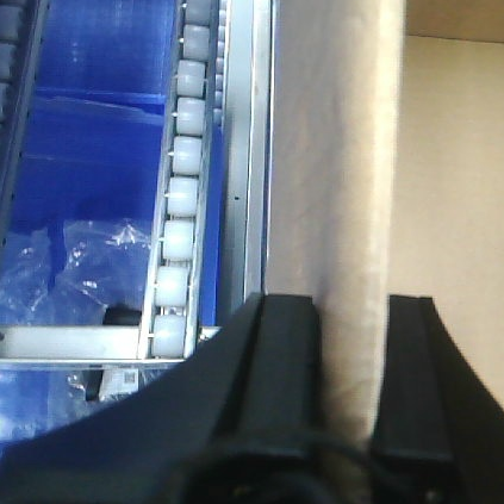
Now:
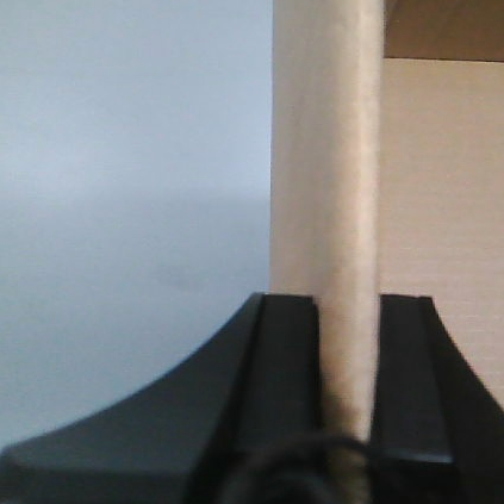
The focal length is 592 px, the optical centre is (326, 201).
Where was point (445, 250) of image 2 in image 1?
[435, 196]
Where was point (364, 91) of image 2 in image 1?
moved
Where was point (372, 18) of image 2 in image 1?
moved
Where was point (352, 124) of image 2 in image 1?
moved
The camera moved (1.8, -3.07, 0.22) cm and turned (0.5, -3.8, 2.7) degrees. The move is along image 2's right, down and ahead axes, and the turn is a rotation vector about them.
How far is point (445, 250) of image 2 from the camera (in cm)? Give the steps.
In image 1: (435, 196)
Lens distortion: small
Corrected for the turn = (435, 196) rotated by (-0.5, 3.8, -2.7) degrees = (476, 195)
Parallax in y = 195 - 250 = -55 px
Pixels from centre = 195 - 201 = -6 px
Depth = (focal length · move down - pixels from centre · move ahead) / parallax = (592 · (-3.07) - (-6) · 0.22) / (-55) = (-1817.44 - (-1.32)) / (-55) = -1816.12 / (-55) = 33.0 cm
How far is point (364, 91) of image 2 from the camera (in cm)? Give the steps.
In image 1: it moved, so can't triangulate
Depth by eye ≈ 9.6 cm
